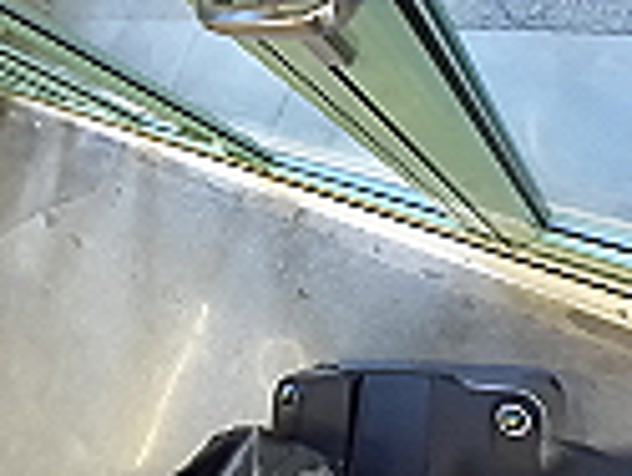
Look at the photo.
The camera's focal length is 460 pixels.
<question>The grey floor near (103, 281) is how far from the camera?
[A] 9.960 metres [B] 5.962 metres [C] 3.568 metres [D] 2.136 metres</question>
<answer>D</answer>
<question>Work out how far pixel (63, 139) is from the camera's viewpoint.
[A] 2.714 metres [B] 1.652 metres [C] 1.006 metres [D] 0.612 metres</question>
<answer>A</answer>
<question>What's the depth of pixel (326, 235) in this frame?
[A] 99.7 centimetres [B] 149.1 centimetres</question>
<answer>B</answer>
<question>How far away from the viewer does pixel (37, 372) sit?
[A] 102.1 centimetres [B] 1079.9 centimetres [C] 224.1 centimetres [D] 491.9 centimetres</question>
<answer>C</answer>
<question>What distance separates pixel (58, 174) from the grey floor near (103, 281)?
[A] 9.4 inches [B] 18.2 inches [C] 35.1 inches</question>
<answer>C</answer>
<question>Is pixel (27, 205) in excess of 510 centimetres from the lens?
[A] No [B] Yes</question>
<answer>A</answer>
